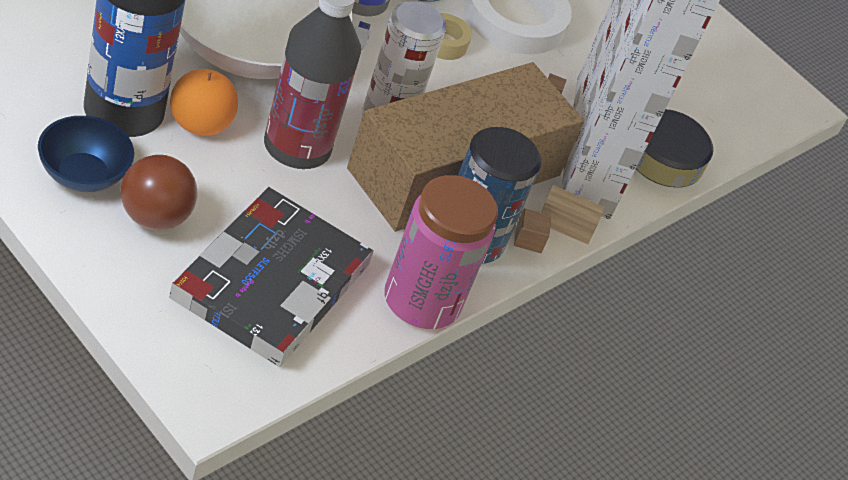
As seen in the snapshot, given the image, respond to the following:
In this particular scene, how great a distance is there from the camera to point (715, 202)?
274.8 centimetres

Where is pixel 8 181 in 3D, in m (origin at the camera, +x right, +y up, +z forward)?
(-0.367, 0.052, 1.410)

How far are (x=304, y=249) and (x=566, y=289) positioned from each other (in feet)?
3.819

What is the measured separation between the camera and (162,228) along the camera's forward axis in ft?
4.561

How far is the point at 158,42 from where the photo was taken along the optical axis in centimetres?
140.1

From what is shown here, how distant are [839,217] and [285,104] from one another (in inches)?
62.83

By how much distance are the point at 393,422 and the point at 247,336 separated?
95.1 cm

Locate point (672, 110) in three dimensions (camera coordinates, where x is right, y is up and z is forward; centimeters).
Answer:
(25.6, 13.3, 164.5)

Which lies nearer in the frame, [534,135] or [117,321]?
[117,321]

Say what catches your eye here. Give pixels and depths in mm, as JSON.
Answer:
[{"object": "USB stick", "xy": [363, 33], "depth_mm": 1645}, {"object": "ball", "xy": [159, 192], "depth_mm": 1367}]

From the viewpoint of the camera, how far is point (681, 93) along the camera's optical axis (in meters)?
1.723

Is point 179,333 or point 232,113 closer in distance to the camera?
point 179,333

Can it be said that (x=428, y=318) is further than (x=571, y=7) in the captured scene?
No

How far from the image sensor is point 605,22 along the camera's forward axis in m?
1.609

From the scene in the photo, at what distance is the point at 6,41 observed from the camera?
1.523 meters

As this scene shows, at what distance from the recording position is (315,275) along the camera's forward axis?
4.582 ft

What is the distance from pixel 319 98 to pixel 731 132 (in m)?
0.496

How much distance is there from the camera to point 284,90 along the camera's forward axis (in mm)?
1452
